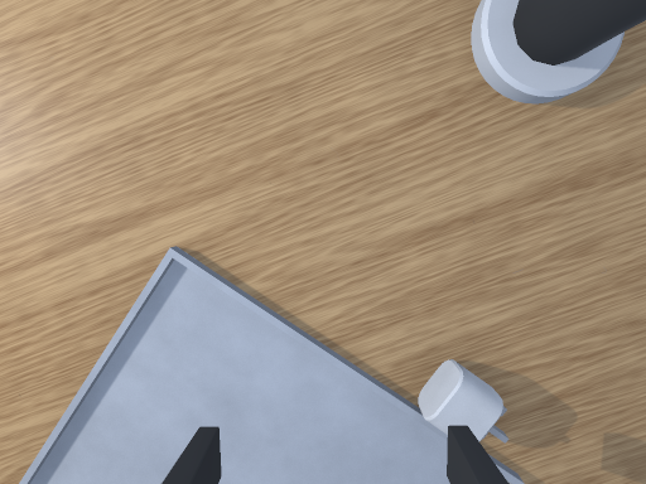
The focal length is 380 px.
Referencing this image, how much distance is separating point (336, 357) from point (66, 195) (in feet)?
0.74

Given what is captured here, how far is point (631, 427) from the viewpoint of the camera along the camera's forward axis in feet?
0.93

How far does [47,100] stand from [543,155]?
348 mm

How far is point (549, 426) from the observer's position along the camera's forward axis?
0.28 metres

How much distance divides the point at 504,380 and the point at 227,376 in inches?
8.03

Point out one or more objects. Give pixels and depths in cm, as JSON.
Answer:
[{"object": "plug", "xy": [461, 401], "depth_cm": 24.6}]

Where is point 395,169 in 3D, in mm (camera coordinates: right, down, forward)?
(51, -51, 268)

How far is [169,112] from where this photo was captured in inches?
10.51

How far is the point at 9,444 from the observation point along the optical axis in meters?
0.29

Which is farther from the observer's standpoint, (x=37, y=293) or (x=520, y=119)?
(x=37, y=293)

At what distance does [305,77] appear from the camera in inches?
10.34

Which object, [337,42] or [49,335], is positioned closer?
[337,42]

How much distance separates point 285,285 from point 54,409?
0.664ft

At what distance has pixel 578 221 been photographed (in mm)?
269

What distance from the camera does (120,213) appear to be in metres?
0.28

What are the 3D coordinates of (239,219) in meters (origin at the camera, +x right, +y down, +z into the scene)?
(-0.060, -0.016, 0.274)

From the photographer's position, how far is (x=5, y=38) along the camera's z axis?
0.26 metres
